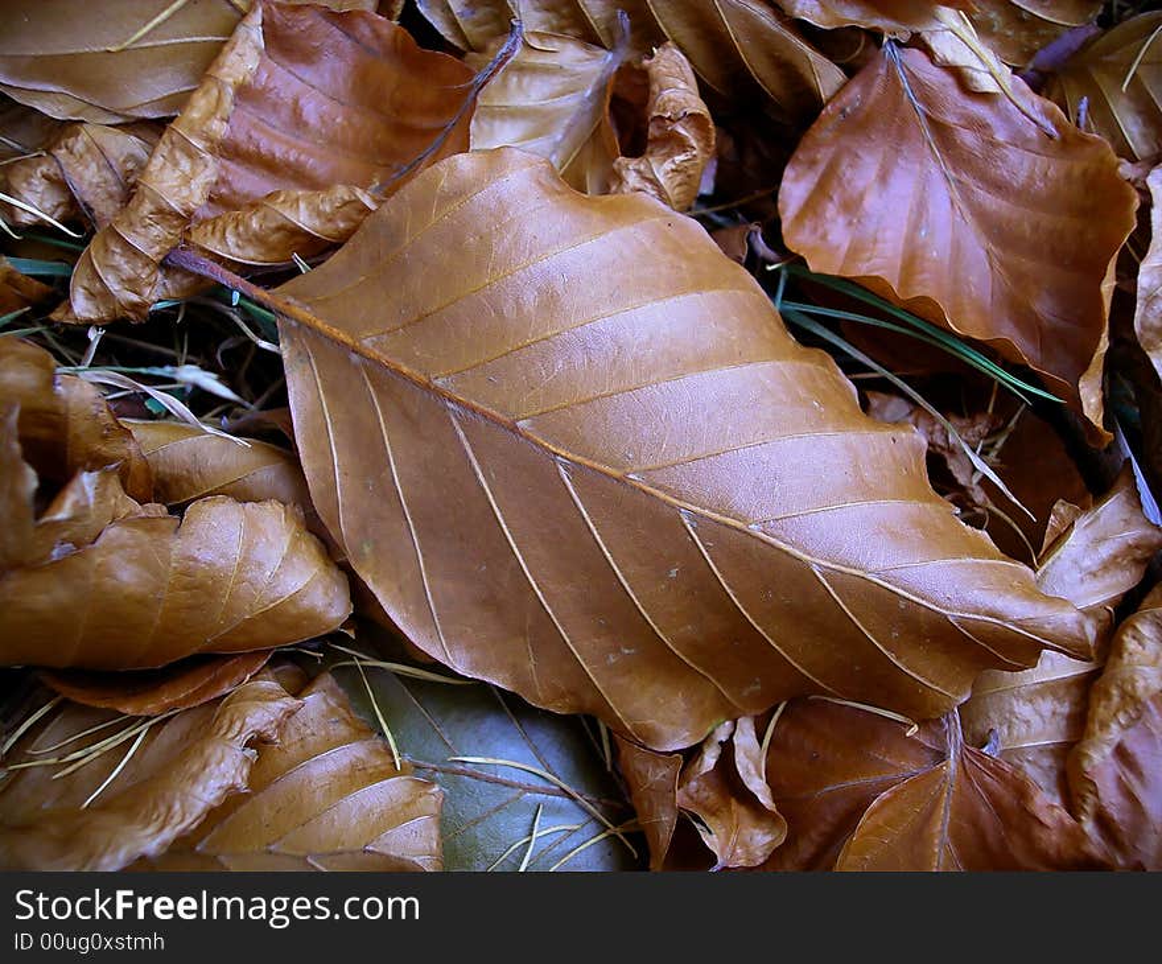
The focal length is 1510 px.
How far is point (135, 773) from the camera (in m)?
0.135
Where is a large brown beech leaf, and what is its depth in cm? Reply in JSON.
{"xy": [623, 466], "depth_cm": 13.0}
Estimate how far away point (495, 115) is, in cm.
14.8
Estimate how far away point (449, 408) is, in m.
0.132
